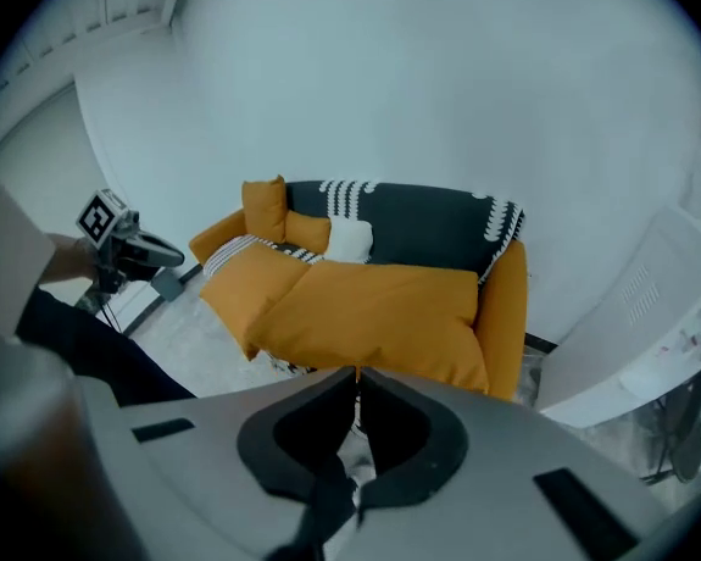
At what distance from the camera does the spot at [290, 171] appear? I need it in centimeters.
Approximately 93.9 centimeters.
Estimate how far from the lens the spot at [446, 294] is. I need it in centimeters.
Approximately 34.9 centimeters.
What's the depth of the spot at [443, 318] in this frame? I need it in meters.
Approximately 0.290 meters.
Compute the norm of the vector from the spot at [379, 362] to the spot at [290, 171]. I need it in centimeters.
Approximately 108.0 centimeters.
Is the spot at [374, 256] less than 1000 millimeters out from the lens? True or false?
True.
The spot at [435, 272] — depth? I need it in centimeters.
Approximately 43.5 centimeters.
